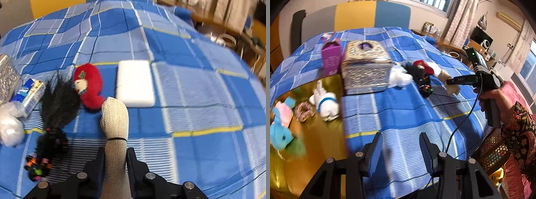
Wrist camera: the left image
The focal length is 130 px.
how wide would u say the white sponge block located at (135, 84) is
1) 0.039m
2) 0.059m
2)
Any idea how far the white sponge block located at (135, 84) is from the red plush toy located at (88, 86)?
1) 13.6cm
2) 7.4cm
2)
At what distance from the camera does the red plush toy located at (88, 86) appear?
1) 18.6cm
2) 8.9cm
1)
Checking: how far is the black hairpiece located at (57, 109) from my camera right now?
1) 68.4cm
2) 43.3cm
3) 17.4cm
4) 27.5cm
3)
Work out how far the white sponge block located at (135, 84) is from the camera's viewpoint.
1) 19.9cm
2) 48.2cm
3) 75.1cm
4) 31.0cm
1)
